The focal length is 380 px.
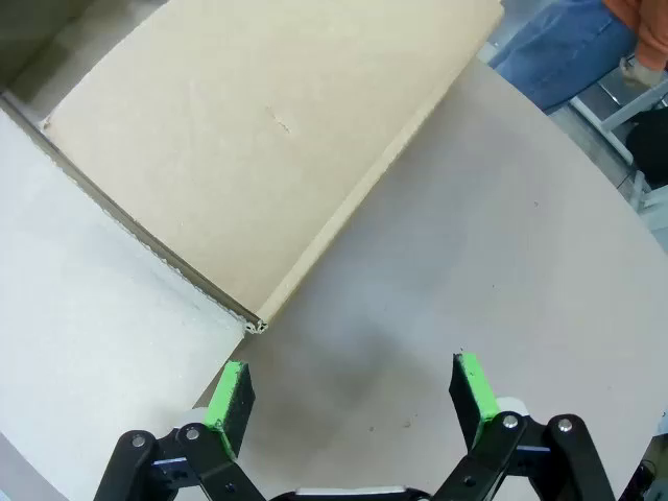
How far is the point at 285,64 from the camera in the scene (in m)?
0.143

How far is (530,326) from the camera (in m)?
0.271

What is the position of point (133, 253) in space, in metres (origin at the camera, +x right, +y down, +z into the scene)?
(-0.087, -0.003, 0.147)

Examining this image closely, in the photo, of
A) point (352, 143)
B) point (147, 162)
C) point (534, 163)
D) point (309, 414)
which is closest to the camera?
point (147, 162)

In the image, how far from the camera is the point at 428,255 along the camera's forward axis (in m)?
0.268

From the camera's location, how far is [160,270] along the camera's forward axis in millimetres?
148

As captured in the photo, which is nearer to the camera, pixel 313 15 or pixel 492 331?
pixel 313 15

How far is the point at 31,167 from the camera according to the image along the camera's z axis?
0.145 metres

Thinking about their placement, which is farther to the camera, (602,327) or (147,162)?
(602,327)

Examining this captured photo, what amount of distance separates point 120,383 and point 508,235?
0.280 meters

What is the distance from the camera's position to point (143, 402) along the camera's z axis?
14.0 centimetres

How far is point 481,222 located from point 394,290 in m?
0.090

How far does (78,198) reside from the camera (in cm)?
14.6

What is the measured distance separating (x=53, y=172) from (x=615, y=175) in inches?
74.46

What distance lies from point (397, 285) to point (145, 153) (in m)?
0.187

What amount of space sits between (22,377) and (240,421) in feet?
0.386

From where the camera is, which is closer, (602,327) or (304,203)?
(304,203)

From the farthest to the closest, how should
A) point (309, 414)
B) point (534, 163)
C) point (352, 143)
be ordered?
point (534, 163) → point (309, 414) → point (352, 143)

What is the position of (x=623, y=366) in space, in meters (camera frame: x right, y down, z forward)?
(0.279, 0.104, 0.278)

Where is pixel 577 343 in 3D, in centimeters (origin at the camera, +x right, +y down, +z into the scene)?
(21.0, 7.3, 27.4)

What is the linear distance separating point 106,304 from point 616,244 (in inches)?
15.91

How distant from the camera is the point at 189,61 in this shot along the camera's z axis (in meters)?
0.130

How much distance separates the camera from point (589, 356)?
0.275m
